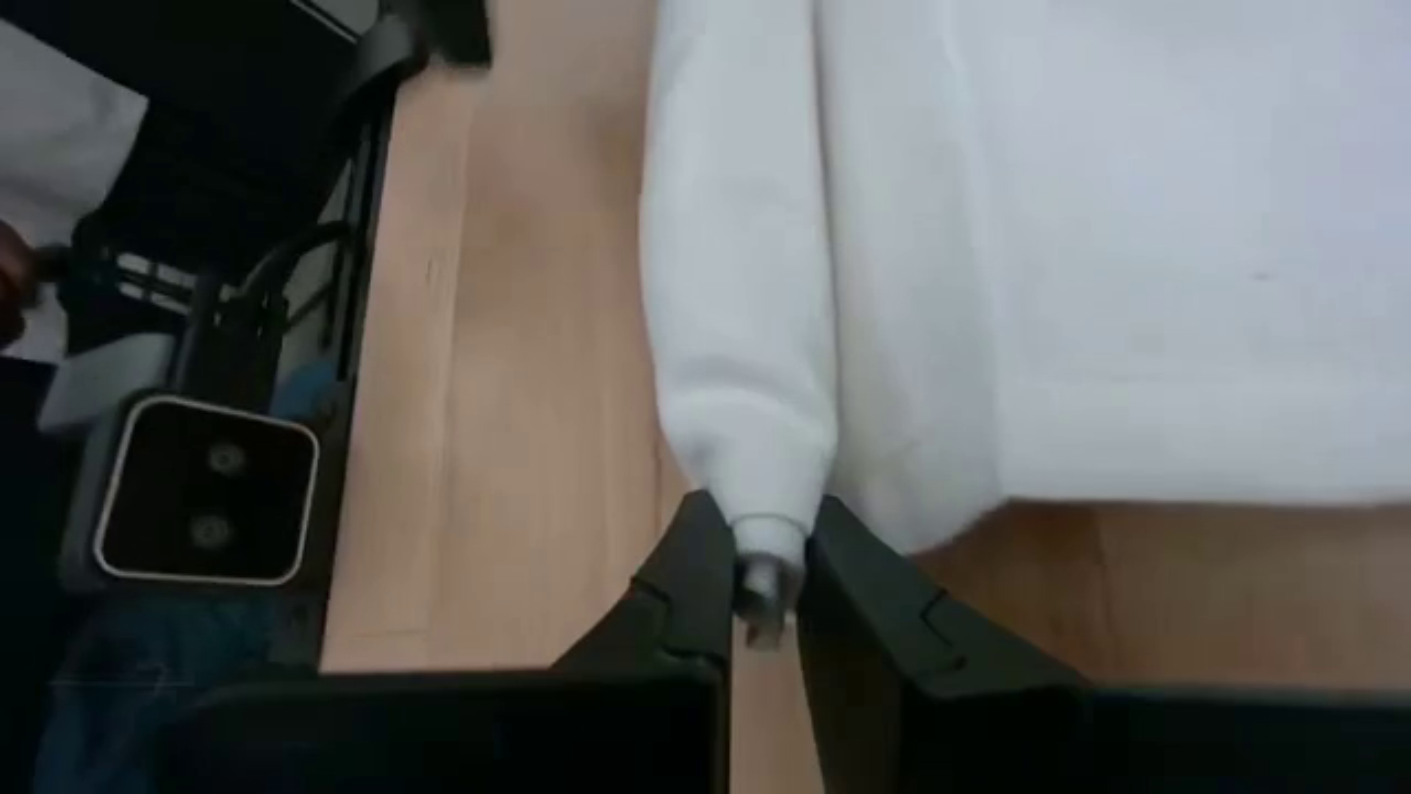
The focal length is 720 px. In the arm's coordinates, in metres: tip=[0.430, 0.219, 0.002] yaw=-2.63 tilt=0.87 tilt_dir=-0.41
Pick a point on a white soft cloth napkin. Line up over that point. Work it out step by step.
White soft cloth napkin: at (1110, 267)
Where the gripper would land: (804, 526)
Gap right in the picture: about 0.049 m
Gap up in the picture: about 0.031 m
Picture right, in the arm's axes = (cos(yaw), sin(yaw)) = (cos(-2.63), sin(-2.63)) = (-0.872, -0.490)
Picture up, in the arm's axes = (-sin(yaw), cos(yaw)) = (0.490, -0.872)
Move = gap right * picture right + gap up * picture up = 0.049 * (-0.872, -0.490) + 0.031 * (0.490, -0.872) = (-0.028, -0.051) m
Target = tip + move = (0.430, 0.219) + (-0.028, -0.051) = (0.402, 0.168) m
Length of the move = sqrt((-0.028)^2 + (-0.051)^2) = 0.058 m
Lined up before moving (within 0.02 m)? 0.058 >= 0.02, so no
